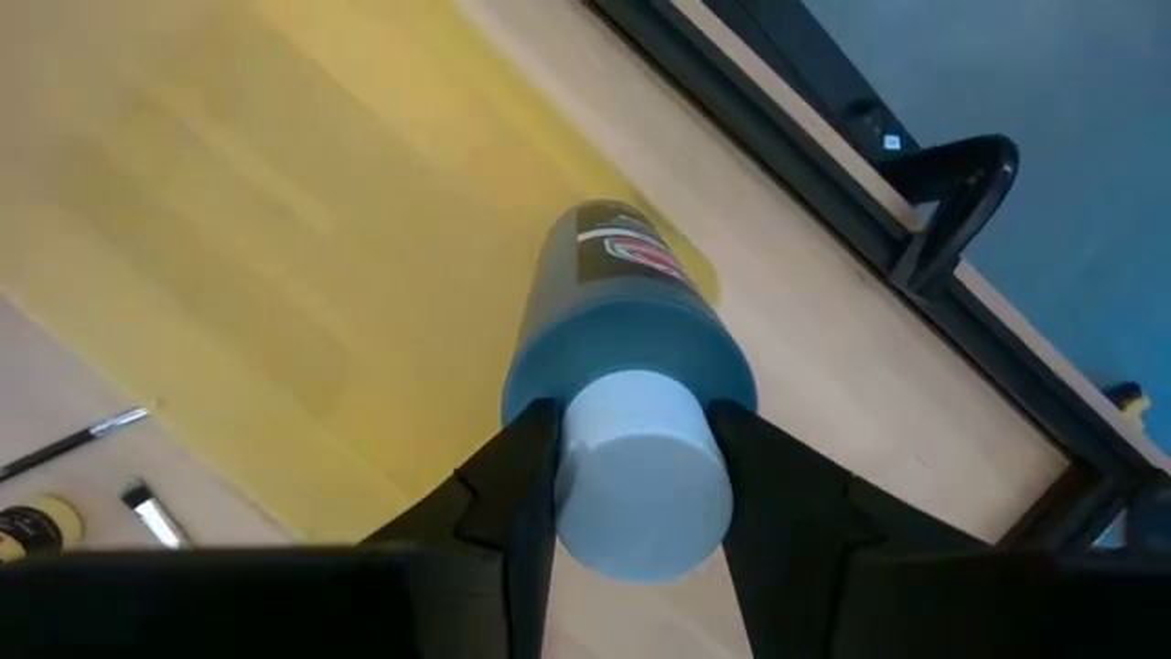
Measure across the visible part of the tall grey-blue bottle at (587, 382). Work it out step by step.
Actual size ≈ 3.5 cm
Opposite edges: (511, 365), (704, 410)
Size in pixels = √((704 − 511)² + (410 − 365)²) = 198 px
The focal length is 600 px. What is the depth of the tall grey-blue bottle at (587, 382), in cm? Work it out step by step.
Distance = focal length × actual size / size in pixels = 600 × 3.5 / 198 = 10.6 cm
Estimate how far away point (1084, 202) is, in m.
1.175
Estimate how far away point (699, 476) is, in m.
0.086
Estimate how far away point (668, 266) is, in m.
0.142
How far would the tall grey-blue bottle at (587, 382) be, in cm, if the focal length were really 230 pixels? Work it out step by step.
Distance = focal length × actual size / size in pixels = 230 × 3.5 / 198 = 4.1 cm
